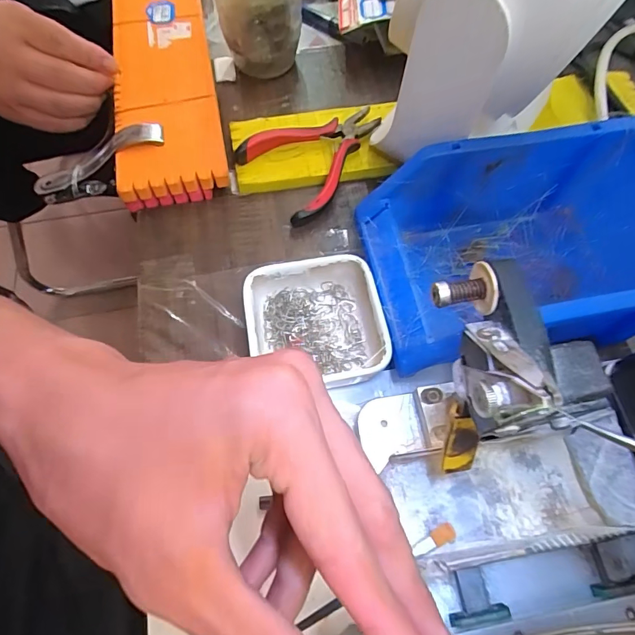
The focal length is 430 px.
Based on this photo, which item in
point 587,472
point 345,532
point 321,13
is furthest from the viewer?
point 321,13

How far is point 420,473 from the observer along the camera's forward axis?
232 mm

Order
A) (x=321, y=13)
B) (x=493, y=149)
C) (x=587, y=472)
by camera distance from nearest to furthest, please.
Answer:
1. (x=587, y=472)
2. (x=493, y=149)
3. (x=321, y=13)

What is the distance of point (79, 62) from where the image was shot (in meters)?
0.34

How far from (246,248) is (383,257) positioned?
0.10 m

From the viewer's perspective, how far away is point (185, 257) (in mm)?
315

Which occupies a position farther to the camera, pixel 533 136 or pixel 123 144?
pixel 123 144

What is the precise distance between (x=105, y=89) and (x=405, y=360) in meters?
0.34

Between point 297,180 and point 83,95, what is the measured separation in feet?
0.61

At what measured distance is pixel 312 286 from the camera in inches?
11.48

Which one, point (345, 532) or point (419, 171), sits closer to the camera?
point (345, 532)

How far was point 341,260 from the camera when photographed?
0.916 ft

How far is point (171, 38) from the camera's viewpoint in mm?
398

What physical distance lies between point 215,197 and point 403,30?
172 millimetres

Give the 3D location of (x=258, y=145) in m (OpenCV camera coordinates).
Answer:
(-0.045, -0.131, 0.329)

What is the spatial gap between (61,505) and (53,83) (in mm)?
349

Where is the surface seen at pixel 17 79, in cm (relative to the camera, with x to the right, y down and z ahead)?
(-23.1, -18.3, 33.3)

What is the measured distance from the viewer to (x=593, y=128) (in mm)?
257

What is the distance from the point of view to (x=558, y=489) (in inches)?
8.98

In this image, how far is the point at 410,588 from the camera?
12.9 centimetres

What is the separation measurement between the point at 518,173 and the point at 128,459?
0.27 meters

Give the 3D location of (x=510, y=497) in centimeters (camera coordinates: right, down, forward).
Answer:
(10.0, 9.4, 22.5)

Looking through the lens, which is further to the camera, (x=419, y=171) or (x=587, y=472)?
(x=419, y=171)
